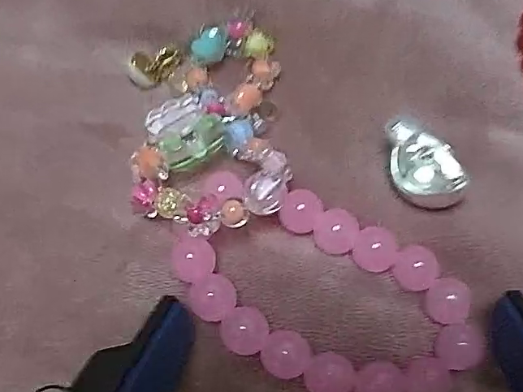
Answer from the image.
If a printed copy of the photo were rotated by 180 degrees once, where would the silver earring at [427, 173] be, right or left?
left
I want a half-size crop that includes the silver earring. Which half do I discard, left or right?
left
